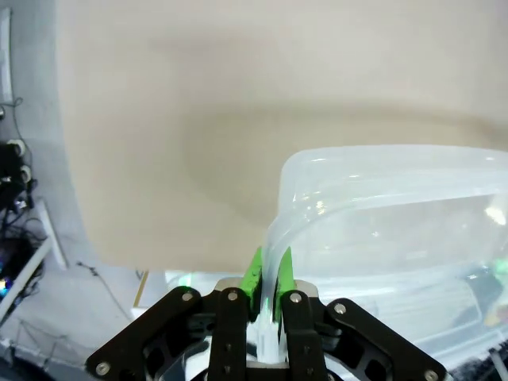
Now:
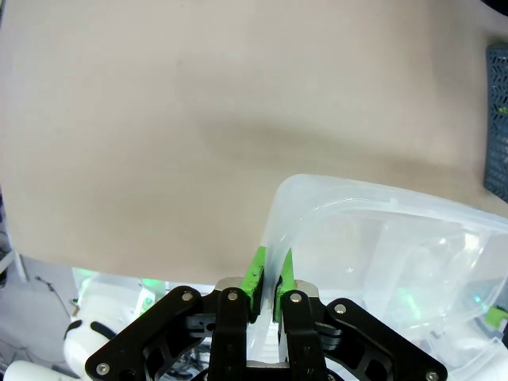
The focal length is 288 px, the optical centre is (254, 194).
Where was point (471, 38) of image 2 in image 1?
out of view
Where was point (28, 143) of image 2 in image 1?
[130, 91]
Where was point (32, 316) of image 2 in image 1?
[73, 303]
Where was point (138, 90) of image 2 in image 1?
[346, 15]
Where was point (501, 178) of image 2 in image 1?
out of view
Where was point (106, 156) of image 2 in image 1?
[289, 109]
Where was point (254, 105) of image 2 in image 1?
[472, 59]
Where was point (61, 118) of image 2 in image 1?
[204, 47]
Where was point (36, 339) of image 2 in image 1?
[78, 326]
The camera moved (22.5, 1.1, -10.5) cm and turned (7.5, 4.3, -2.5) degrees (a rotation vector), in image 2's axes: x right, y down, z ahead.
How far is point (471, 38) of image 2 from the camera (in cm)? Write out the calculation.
Match in image 1: out of view, so can't triangulate
Depth ≈ 33.3 cm
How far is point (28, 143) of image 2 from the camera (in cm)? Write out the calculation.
Match in image 1: (130, 91)
Lens distortion: too large to triangulate
Depth ≈ 35.1 cm
